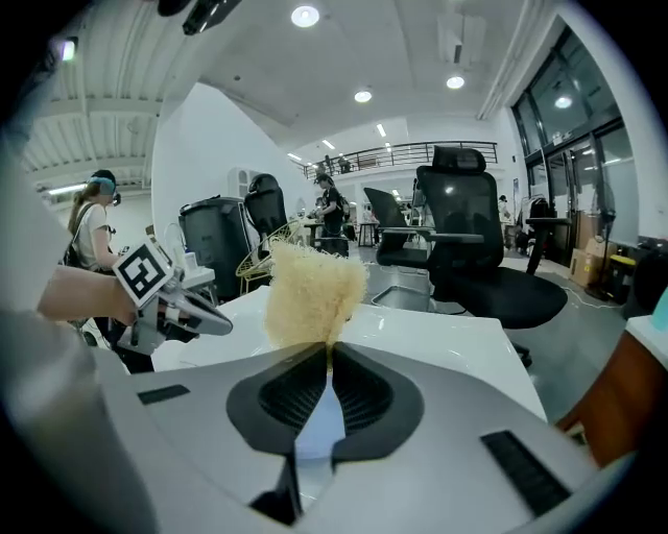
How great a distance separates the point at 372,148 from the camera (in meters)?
4.95

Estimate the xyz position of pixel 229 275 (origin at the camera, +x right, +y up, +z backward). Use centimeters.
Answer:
(-94.6, -9.8, -129.3)

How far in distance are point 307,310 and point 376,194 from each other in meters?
1.29

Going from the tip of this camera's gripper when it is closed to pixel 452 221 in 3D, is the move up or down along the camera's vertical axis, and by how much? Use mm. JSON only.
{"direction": "up", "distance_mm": 272}

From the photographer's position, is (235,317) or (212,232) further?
(212,232)

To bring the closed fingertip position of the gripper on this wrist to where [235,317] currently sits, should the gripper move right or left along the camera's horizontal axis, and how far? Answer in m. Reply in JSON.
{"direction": "left", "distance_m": 0.263}

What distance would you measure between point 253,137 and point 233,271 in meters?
3.05

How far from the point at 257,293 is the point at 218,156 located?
2.92m

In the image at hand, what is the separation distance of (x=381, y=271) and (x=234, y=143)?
341.9cm

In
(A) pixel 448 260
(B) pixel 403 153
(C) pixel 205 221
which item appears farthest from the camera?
(B) pixel 403 153

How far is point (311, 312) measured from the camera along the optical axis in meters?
0.11

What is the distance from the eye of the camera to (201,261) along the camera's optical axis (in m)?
1.19

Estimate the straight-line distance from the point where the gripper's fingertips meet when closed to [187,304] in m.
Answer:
0.22

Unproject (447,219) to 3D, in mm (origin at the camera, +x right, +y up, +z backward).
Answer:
(575, 229, -672)

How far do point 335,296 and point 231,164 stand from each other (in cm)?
331.8

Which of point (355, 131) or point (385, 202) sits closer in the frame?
point (385, 202)

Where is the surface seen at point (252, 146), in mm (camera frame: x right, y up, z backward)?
(-1620, 2398, -2533)

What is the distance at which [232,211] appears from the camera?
1275 mm

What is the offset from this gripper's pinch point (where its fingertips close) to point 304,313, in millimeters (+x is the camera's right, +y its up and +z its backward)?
(-13, 18, -3)

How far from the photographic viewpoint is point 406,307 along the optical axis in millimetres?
1230

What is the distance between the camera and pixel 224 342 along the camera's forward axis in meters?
0.32

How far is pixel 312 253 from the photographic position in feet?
0.36

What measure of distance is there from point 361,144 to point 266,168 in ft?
13.26

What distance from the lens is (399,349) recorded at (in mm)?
240

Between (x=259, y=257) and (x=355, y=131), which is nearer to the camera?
(x=259, y=257)

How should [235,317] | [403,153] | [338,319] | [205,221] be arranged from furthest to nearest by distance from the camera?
1. [403,153]
2. [205,221]
3. [235,317]
4. [338,319]

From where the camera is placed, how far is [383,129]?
4.39 metres
